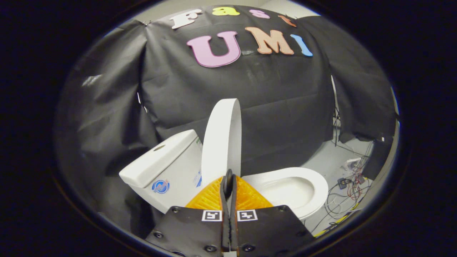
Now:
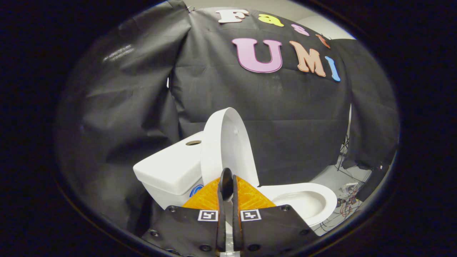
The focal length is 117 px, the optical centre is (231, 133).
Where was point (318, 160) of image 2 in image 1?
[308, 139]
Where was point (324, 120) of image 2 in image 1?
[302, 98]
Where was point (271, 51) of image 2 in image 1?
[227, 43]
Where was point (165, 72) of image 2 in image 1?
[132, 90]
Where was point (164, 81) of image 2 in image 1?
[133, 99]
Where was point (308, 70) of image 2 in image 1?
[271, 51]
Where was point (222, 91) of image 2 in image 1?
[187, 93]
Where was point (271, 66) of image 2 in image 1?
[229, 57]
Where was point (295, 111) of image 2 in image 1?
[267, 96]
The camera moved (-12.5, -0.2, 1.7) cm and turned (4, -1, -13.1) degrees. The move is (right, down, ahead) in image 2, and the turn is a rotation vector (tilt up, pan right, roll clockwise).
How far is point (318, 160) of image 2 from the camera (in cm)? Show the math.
Match in image 1: (308, 139)
Lens distortion: too large to triangulate
Depth ≈ 73.0 cm
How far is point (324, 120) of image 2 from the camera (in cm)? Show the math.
Match in image 1: (302, 98)
Lens distortion: too large to triangulate
Depth ≈ 64.7 cm
